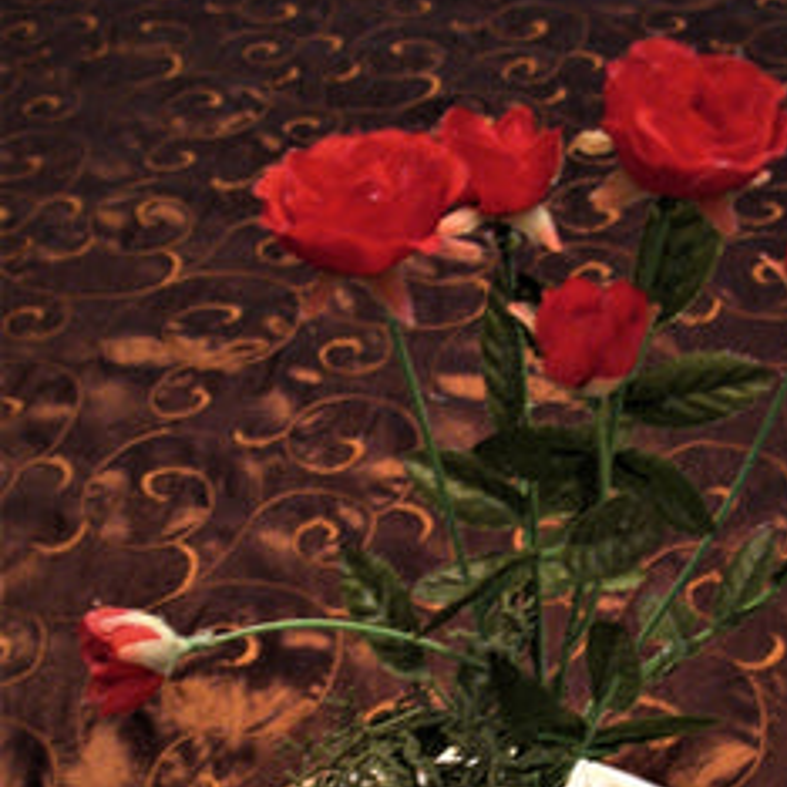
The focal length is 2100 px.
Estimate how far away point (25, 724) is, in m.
1.04
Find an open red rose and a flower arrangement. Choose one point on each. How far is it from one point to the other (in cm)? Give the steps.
Open red rose: at (361, 200), depth ≈ 61.1 cm
Flower arrangement: at (539, 475), depth ≈ 66.5 cm
Offset across the image ≈ 9.1 cm
Depth offset = 66.5 - 61.1 = 5.4 cm
Total distance = √(offset across the image² + depth offset²) = √(9.1² + 5.4²) = 10.6 cm
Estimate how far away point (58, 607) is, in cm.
110.6
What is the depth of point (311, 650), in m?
1.08
